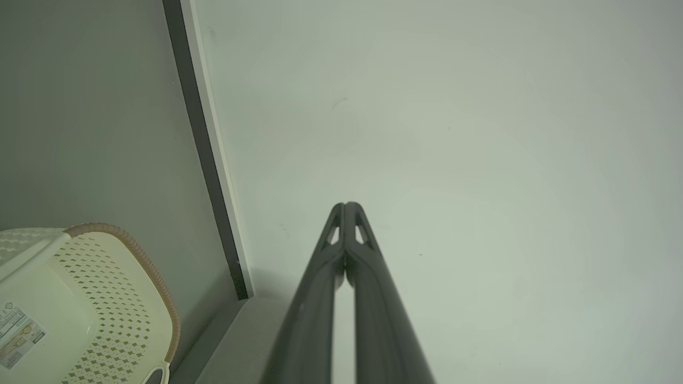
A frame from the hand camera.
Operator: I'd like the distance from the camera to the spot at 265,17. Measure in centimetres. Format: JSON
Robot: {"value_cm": 48.5}
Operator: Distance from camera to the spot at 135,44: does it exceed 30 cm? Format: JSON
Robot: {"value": true}
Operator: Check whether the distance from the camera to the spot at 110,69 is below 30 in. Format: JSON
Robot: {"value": true}
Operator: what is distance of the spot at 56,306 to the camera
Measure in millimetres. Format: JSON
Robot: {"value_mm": 347}
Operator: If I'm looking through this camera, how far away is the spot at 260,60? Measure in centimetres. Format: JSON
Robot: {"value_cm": 52.8}
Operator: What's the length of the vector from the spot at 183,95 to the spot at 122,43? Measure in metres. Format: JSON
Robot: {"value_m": 0.157}
